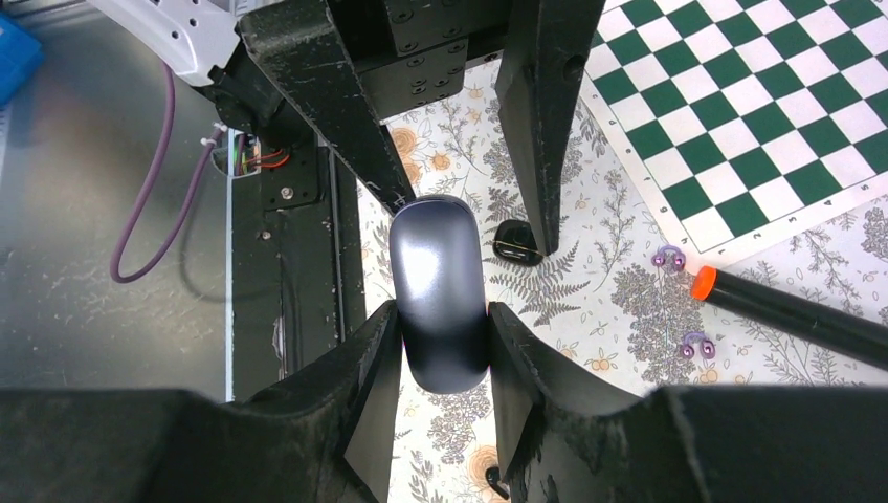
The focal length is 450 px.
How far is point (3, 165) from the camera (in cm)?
61.5
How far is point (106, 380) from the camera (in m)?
0.508
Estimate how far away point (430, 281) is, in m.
0.129
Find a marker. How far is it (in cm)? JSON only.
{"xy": [818, 324], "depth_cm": 38.2}
